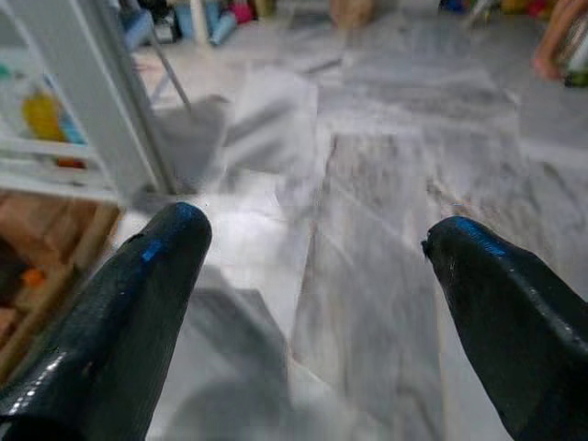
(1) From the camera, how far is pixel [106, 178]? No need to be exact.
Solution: 896 millimetres
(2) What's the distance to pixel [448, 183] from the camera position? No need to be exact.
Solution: 1132 millimetres
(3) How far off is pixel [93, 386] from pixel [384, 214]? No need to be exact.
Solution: 963 millimetres
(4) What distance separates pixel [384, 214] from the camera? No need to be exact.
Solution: 1057 millimetres
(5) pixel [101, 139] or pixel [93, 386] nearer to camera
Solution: pixel [93, 386]
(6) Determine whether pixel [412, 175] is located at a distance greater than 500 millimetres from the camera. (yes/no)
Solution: yes
